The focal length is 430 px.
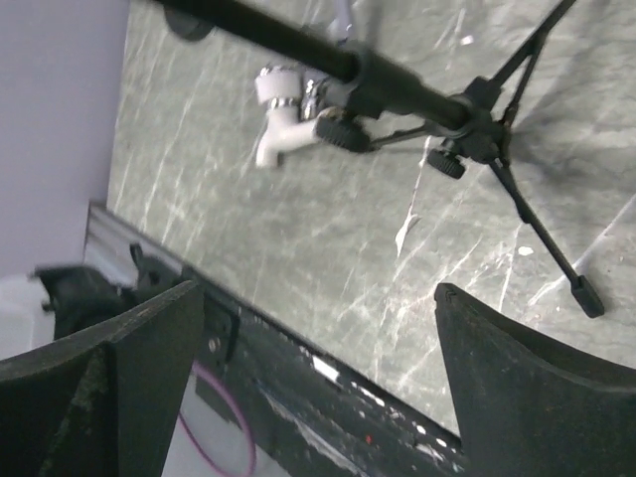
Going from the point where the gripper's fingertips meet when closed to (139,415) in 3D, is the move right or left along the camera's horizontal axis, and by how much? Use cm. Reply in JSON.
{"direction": "left", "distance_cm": 4.2}

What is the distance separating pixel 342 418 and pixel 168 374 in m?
0.267

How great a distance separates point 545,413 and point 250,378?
39.0 cm

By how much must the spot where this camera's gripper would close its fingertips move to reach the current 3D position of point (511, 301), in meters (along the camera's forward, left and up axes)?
(0.114, -0.120, -0.021)

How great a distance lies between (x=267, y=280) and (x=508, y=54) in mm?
275

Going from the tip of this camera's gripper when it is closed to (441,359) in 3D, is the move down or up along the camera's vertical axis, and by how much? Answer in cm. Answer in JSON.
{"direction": "down", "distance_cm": 6.6}

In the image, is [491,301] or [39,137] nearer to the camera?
[491,301]

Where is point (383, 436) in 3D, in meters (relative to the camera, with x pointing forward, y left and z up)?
(0.327, -0.050, -0.152)

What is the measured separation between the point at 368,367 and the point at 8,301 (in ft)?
0.981

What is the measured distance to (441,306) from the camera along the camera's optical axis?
141 mm

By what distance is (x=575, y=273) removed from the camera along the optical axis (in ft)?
0.745

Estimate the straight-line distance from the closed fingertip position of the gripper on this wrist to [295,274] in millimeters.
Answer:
242

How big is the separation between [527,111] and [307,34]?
18.4 cm

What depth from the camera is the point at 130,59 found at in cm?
60.0

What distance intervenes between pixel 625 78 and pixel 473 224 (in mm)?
114

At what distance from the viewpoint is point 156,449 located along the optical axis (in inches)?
4.46

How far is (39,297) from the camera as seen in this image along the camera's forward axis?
37.8 centimetres

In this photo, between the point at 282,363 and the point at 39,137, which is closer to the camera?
the point at 282,363

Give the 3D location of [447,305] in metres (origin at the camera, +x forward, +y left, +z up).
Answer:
(0.132, -0.040, -0.021)

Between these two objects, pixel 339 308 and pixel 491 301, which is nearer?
pixel 491 301

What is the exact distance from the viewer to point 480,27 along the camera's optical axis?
0.273 meters

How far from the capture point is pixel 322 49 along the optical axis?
0.130 metres

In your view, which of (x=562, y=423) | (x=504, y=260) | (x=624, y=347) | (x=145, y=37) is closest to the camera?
(x=562, y=423)

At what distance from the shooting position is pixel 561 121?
24.2cm

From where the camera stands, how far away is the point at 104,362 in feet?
0.289

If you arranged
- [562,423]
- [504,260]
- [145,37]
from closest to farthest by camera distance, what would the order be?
1. [562,423]
2. [504,260]
3. [145,37]

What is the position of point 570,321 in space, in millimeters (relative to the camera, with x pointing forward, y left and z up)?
(241, -145, -48)
